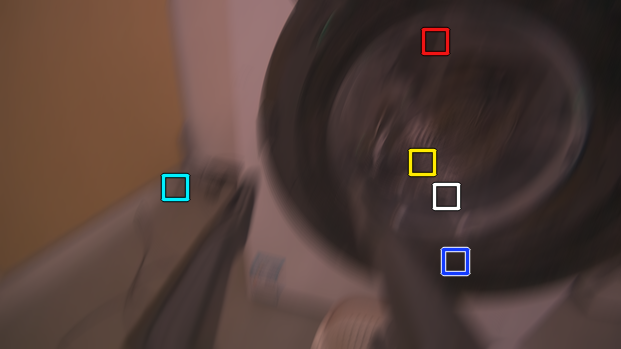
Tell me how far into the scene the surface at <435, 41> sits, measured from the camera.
29.5 cm.

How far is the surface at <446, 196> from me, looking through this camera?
39.5 cm.

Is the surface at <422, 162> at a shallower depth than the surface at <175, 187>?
Yes.

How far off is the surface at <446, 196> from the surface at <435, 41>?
24.3 cm.

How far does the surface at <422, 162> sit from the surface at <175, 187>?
102.7 cm.

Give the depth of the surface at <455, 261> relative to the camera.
37.1 cm.

